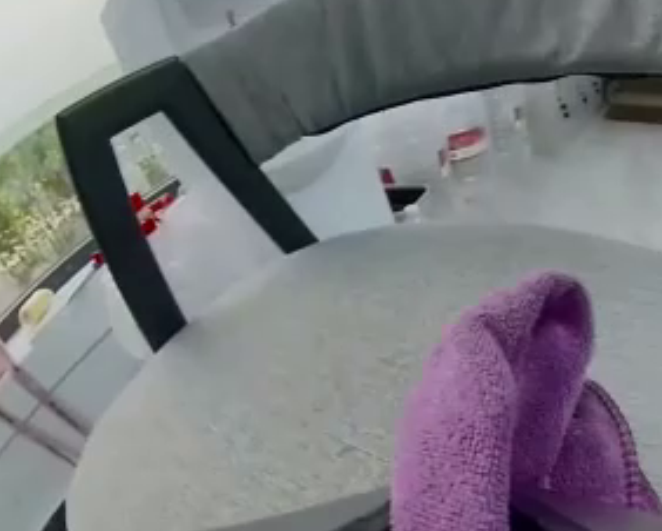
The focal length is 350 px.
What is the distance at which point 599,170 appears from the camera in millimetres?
1106

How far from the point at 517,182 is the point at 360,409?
1331 millimetres

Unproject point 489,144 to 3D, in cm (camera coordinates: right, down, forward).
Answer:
(54.5, -46.0, 118.7)

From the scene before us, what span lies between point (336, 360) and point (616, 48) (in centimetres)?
29.2

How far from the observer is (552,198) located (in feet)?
3.482

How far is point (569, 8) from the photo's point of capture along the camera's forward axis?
20.8 centimetres

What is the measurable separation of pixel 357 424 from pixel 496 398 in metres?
0.091

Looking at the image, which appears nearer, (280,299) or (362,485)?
(362,485)

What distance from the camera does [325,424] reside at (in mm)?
160

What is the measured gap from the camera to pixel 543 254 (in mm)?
206

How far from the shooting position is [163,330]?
31.5 cm

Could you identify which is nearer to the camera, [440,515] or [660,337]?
[440,515]

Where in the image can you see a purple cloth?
[482,503]

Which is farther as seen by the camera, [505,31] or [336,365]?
[505,31]

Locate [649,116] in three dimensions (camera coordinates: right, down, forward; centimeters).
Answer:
(155.7, -87.3, 130.5)

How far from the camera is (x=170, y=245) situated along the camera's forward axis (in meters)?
0.573

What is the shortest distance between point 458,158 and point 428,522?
1248 mm

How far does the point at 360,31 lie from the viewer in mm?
311
